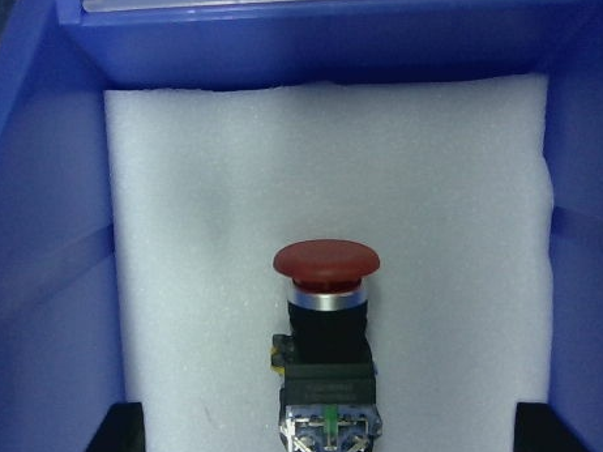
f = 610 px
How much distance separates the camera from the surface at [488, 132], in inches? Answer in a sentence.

The distance from the camera to the surface at [488, 132] is 9.2 in.

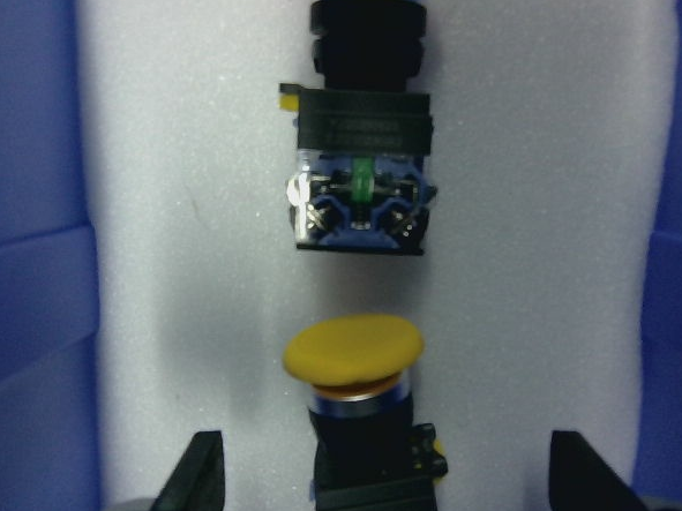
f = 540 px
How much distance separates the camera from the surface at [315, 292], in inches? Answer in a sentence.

The distance from the camera to the surface at [315, 292] is 6.5 in.

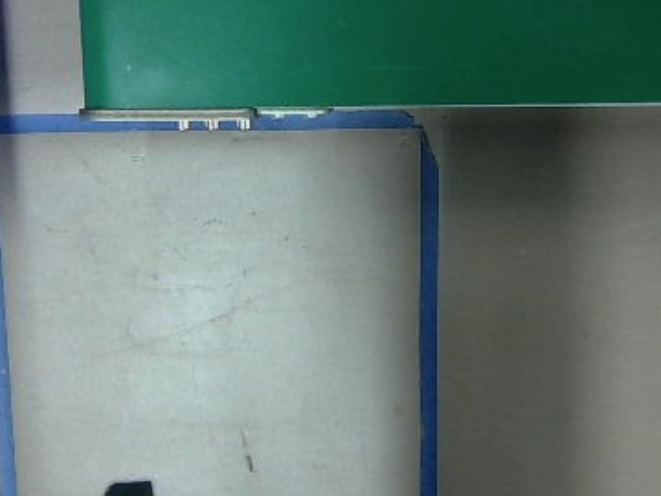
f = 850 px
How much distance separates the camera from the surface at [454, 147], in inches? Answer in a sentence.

The distance from the camera to the surface at [454, 147] is 18.0 in.

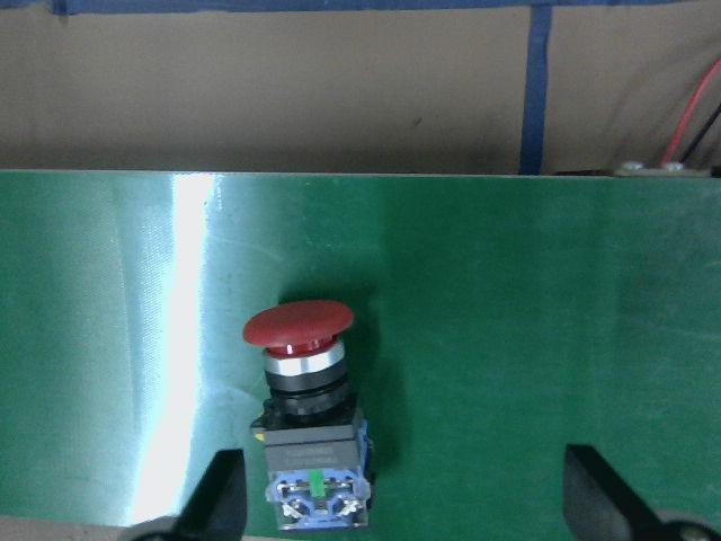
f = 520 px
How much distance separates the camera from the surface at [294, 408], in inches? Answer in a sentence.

The distance from the camera to the surface at [294, 408] is 6.7 in.

